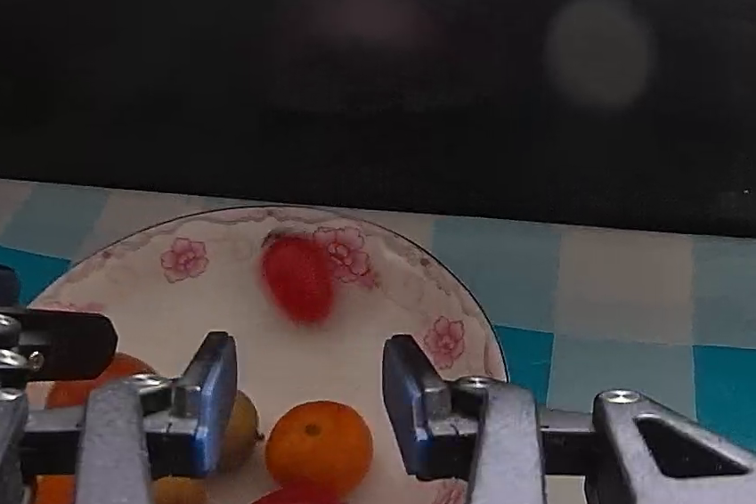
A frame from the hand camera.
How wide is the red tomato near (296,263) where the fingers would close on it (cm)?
2.6 centimetres
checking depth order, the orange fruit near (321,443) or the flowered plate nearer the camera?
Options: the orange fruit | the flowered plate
the orange fruit
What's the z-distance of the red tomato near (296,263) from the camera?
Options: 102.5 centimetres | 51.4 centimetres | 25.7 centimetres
25.7 centimetres
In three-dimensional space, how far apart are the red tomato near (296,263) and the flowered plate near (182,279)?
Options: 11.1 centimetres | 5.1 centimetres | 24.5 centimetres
5.1 centimetres
